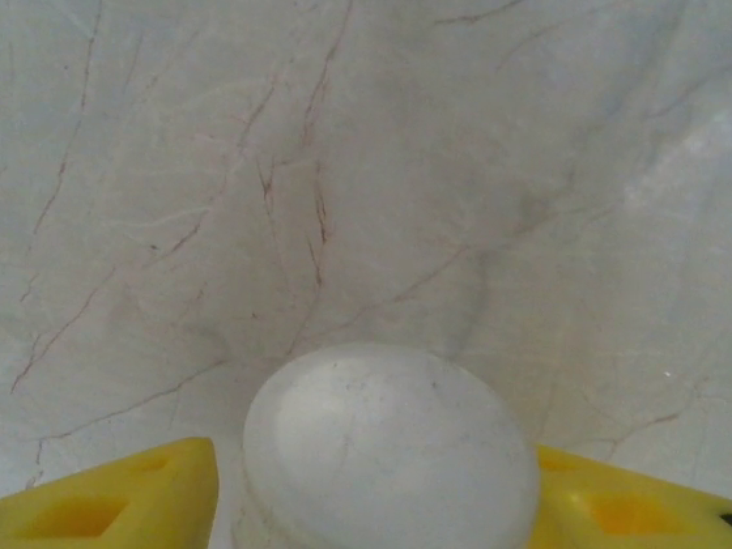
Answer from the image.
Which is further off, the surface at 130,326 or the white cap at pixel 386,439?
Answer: surface at 130,326
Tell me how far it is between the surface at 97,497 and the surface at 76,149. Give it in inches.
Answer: 2.1
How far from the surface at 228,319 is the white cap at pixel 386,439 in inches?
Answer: 1.5
